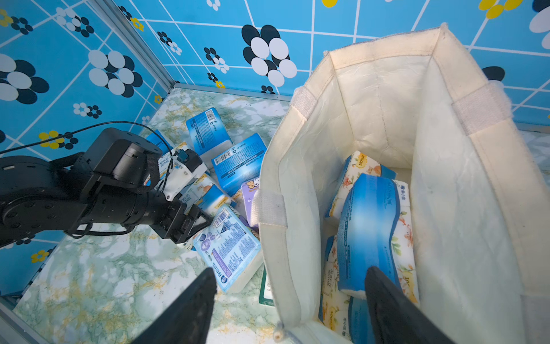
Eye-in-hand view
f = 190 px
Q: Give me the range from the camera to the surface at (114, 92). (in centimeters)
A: The camera is 63.5 cm from the surface at (114, 92).
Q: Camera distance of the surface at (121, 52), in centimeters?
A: 62.8 cm from the camera.
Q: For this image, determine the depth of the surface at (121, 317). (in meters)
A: I'd say 0.398 m.
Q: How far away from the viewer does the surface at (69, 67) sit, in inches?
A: 20.9 in.
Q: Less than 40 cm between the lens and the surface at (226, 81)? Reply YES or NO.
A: NO
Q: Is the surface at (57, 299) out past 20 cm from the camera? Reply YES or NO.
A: YES
